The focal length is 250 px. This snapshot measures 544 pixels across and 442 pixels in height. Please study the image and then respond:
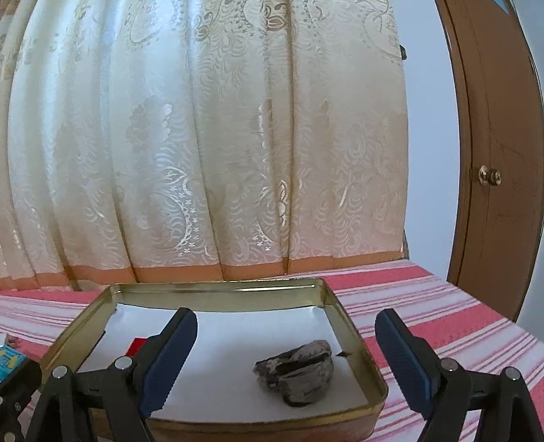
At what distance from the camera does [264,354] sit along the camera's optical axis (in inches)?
8.94

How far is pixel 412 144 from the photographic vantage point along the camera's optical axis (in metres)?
0.50

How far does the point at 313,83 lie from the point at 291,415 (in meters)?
0.41

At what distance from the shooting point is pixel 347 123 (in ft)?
1.21

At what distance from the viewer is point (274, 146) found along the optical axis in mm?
369

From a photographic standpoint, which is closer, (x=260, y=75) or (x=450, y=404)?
(x=450, y=404)

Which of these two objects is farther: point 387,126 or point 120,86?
point 387,126

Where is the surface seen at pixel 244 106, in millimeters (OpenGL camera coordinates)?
(-42, 171, -346)

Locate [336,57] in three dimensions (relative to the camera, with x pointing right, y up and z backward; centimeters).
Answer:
(9.8, 26.4, -33.1)

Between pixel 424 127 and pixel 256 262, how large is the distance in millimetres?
499

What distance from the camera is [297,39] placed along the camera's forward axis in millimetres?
306

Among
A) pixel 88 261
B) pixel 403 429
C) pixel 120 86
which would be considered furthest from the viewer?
pixel 88 261

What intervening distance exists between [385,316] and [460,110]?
0.71m

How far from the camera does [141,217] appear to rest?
365mm

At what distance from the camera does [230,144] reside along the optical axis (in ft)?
1.20

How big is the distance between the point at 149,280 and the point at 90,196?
178mm

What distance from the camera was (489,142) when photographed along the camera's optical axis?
1.601 ft

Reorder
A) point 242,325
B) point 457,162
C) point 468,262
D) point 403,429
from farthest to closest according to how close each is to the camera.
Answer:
point 468,262, point 457,162, point 242,325, point 403,429

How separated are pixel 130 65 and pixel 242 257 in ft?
1.23

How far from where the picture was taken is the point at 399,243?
0.46 meters

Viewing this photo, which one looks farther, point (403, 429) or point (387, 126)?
point (387, 126)

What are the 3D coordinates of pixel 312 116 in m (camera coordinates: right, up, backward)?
(0.058, 0.158, -0.350)

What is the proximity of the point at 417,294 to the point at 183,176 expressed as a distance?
1.311ft
